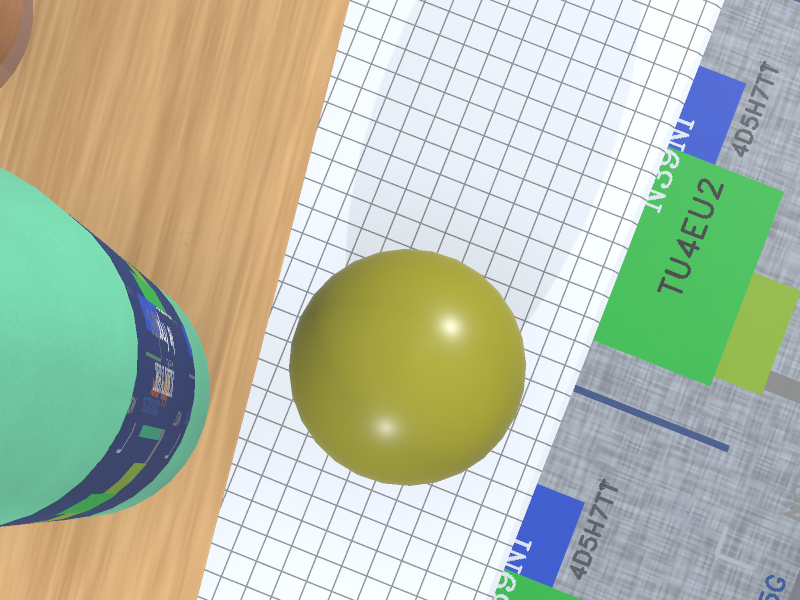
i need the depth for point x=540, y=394 ~21.5 in.
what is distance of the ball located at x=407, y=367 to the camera ~18.9 in.
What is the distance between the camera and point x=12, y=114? ~21.8 in.
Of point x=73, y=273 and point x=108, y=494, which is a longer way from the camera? Point x=108, y=494.
